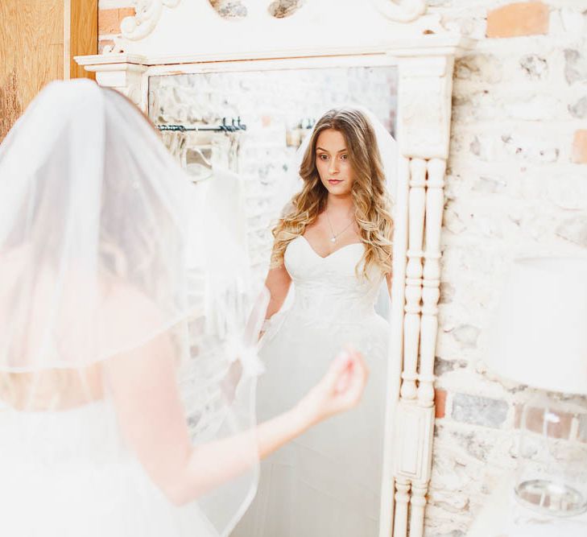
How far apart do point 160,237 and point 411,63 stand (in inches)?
29.1

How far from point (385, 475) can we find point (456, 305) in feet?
1.63

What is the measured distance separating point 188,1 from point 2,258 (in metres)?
1.01

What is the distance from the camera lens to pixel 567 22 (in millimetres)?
1567

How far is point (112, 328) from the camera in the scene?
123cm

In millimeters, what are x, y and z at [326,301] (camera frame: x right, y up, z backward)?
(87, -87, -1817)

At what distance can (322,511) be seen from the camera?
6.39ft

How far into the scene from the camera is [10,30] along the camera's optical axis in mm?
2359

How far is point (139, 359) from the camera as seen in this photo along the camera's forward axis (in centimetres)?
120

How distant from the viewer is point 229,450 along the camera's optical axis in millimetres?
1284

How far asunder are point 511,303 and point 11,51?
73.9 inches

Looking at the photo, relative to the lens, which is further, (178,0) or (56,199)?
(178,0)

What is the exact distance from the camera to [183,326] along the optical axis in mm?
1373

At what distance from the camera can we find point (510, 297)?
1.45 m

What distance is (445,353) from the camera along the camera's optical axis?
1.77 m

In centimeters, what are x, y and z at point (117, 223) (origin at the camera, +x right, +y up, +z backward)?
(-33, 9, -131)

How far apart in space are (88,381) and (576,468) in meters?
1.09

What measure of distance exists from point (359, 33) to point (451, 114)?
1.02 ft

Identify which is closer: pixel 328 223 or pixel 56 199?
pixel 56 199

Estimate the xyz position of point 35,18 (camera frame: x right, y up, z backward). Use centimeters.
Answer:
(-86, 83, -231)

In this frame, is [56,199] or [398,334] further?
[398,334]
